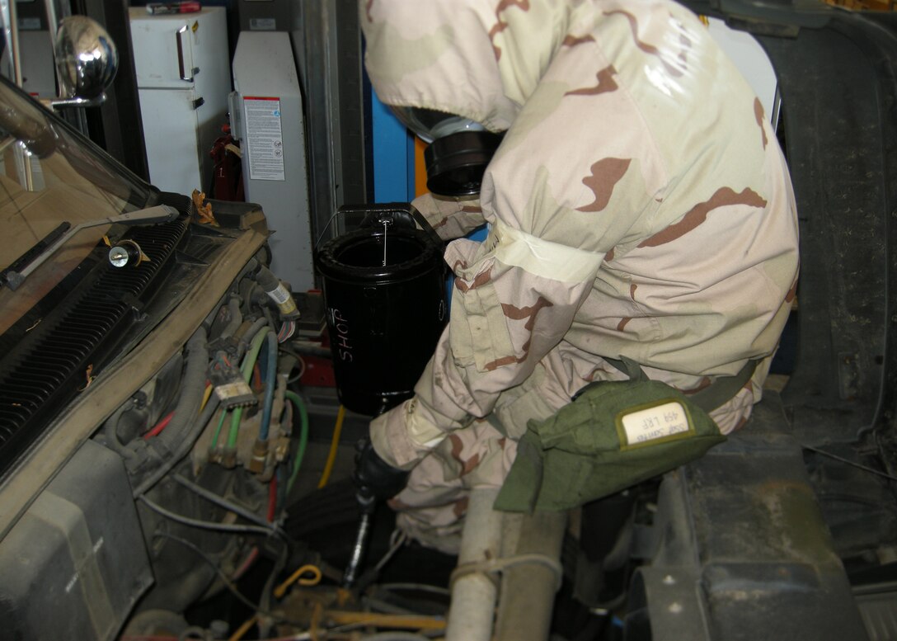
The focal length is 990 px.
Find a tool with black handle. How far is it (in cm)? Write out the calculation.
Location: (368, 496)
Endpoints: (349, 587), (369, 440)
Apparent size = √((369 - 349)² + (587 - 440)²) = 148 px
Physical size ≈ 24.9 cm
Distance from the camera = focal length · physical size / apparent size = 990 · 24.9 / 148 = 166.6 cm
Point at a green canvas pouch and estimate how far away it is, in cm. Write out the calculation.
Location: (607, 445)
Endpoints: (499, 494), (752, 369)
Apparent size = √((752 - 499)² + (494 - 369)²) = 282 px
Physical size ≈ 40.0 cm
Distance from the camera = focal length · physical size / apparent size = 990 · 40.0 / 282 = 140.4 cm
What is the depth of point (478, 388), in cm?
142.7
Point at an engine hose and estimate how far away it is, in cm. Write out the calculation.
Location: (185, 396)
Endpoints: (165, 458), (204, 329)
Apparent size = √((204 - 165)² + (458 - 329)²) = 135 px
Physical size ≈ 18.9 cm
Distance from the camera = focal length · physical size / apparent size = 990 · 18.9 / 135 = 138.6 cm
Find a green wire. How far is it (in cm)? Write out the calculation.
Location: (246, 377)
Endpoints: (228, 449), (263, 327)
Apparent size = √((263 - 228)² + (449 - 327)²) = 127 px
Physical size ≈ 19.5 cm
Distance from the camera = focal length · physical size / apparent size = 990 · 19.5 / 127 = 152.0 cm
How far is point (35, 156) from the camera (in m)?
1.508
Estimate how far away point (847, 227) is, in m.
1.537
